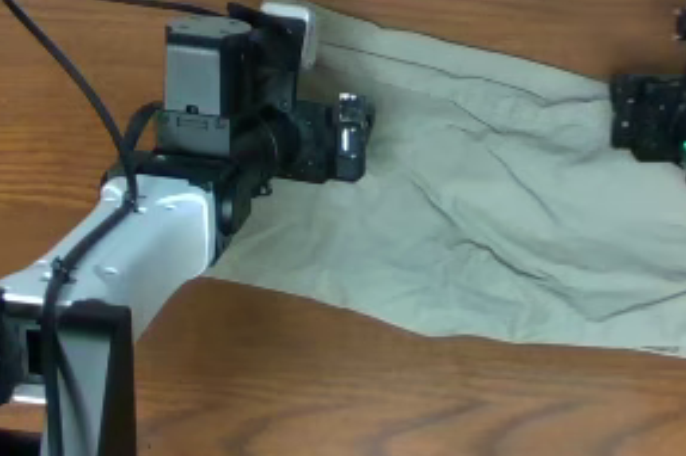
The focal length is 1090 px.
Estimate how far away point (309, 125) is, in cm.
82.4
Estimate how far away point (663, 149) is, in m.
0.88
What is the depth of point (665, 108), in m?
0.86
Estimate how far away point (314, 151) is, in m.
0.83
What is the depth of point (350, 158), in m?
0.84
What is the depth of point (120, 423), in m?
0.50
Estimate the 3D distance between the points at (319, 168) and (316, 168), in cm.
0.2
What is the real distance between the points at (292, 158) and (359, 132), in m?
0.06
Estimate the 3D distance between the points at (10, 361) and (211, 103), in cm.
25.4
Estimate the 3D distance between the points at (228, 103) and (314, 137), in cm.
10.8
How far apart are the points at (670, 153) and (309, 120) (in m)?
0.29
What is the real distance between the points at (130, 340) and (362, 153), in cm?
37.4
